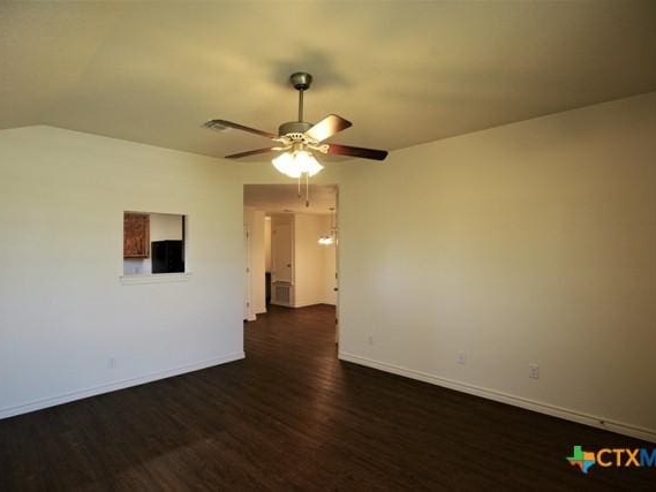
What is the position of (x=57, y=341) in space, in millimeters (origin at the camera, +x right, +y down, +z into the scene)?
(-2610, 923, 3533)

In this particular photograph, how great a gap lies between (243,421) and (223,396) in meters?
0.63

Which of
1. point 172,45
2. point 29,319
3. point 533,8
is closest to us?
point 533,8

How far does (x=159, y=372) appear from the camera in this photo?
4.25 metres

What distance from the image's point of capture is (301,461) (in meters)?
2.58

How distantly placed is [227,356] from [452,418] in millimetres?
2980

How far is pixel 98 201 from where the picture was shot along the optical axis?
3.80m

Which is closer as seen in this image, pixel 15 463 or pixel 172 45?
pixel 172 45

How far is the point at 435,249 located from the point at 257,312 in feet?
17.7

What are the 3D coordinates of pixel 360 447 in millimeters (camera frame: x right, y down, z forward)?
(249, 1543, 2751)

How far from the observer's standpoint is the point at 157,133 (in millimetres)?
3726

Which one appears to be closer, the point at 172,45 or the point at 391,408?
the point at 172,45

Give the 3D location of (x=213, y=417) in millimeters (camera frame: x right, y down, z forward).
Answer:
(-1024, 1544, 3263)

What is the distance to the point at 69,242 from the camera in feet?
11.9

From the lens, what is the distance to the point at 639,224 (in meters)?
2.81

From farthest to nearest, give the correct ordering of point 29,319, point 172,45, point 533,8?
point 29,319
point 172,45
point 533,8

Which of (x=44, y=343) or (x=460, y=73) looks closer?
(x=460, y=73)

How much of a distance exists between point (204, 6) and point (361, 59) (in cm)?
94

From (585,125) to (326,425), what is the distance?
11.2 ft

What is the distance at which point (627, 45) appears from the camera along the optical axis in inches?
82.9

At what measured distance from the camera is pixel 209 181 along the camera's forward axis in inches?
185

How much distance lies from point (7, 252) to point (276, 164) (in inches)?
106

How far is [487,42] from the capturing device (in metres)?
2.07
